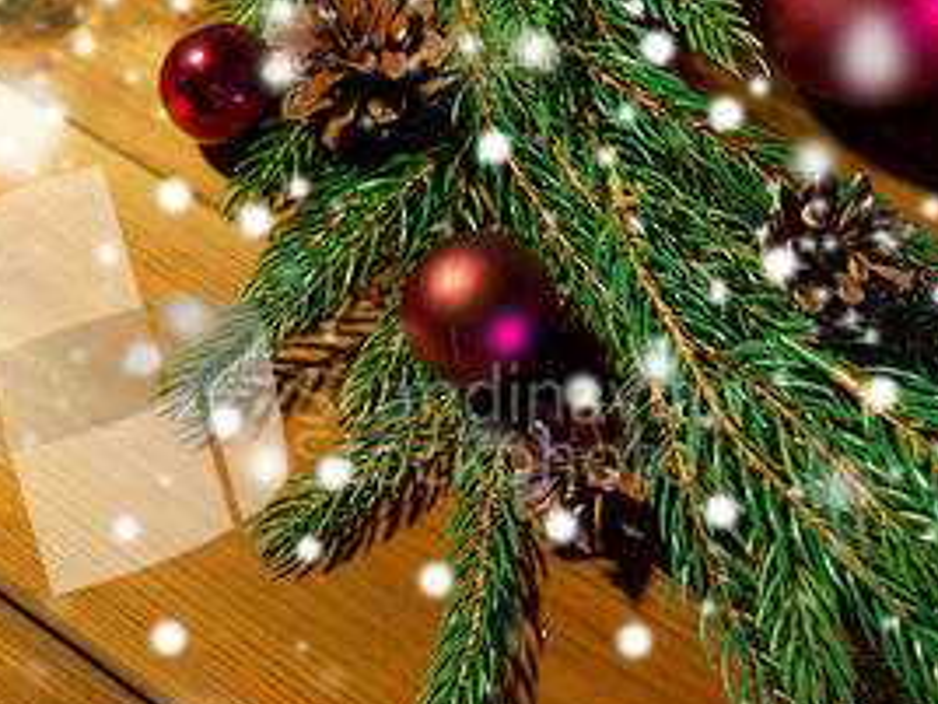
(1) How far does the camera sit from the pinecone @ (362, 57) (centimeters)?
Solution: approximately 27.4 centimeters
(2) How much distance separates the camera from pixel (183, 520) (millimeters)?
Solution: approximately 294 millimeters
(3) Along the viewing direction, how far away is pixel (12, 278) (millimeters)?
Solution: approximately 313 millimeters
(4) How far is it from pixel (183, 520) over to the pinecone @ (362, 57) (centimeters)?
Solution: approximately 11.1 centimeters
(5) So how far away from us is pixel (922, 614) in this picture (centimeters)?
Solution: approximately 24.0 centimeters
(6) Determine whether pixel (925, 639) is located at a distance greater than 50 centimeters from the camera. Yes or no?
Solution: no
